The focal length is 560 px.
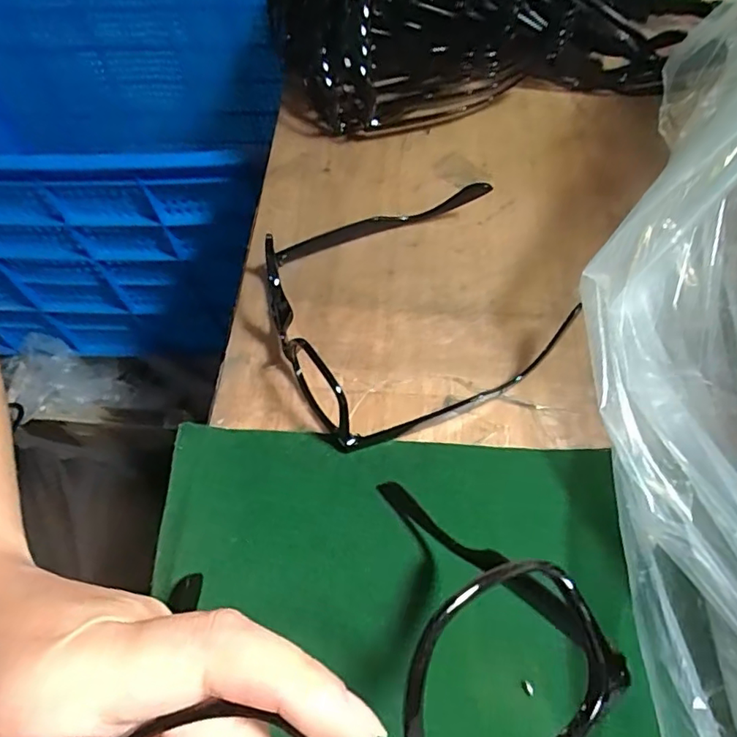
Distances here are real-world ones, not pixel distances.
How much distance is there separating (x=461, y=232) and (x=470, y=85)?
0.131 metres

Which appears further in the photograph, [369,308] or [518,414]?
[369,308]

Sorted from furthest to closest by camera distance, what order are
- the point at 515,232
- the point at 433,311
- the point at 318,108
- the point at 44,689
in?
the point at 318,108 > the point at 515,232 > the point at 433,311 > the point at 44,689

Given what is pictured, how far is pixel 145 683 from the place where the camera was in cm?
12.0

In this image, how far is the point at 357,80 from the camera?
401mm

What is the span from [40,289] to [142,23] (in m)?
0.430

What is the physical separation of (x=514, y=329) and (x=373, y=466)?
0.126 m

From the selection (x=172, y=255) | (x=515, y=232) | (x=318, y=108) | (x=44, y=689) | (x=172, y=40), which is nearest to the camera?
(x=44, y=689)

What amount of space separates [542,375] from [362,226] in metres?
0.155

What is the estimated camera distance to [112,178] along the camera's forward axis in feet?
1.811

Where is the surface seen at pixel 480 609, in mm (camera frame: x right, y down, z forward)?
(51, 110, 256)

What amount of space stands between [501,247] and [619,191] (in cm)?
9.9

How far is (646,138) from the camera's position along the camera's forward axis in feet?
1.370

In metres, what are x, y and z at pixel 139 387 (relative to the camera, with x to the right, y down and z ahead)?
(-0.378, 0.031, 0.925)

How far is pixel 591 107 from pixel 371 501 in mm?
375

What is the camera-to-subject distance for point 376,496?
0.951 ft

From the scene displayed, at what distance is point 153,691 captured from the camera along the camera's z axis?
0.120 metres

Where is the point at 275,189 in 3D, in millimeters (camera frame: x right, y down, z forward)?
(-68, -130, 406)

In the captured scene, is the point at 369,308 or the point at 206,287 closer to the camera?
the point at 369,308

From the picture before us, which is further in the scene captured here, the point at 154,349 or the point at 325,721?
the point at 154,349

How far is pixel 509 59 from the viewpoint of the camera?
425 mm

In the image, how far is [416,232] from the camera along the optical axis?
1.256 ft

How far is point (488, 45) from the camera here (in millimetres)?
419
